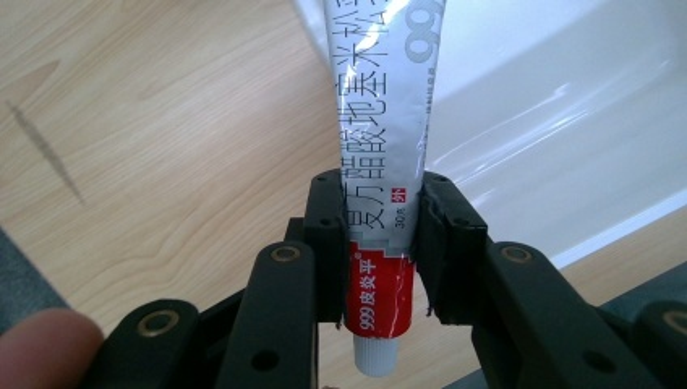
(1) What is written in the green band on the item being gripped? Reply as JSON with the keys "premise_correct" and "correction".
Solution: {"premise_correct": false, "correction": "The band is red, not green, and it reads 999 皮炎平."}
(2) Tell me the distance from the viewpoint to the tube near x=386, y=146. (in cm)
Solution: Somewhere near 8.8 cm.
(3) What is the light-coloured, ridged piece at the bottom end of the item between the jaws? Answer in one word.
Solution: Cap
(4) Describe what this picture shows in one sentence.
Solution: A black two-jawed gripper holds a white and red tube with Chinese writing above a light wooden surface, with a glossy white object beside it and a fingertip at the lower left.
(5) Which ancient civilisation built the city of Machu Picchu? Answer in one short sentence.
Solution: The Inca built Machu Picchu.
(6) What's the distance to the point at x=151, y=187 from the camera position? (in cm)
Solution: About 27.9 cm from the camera.
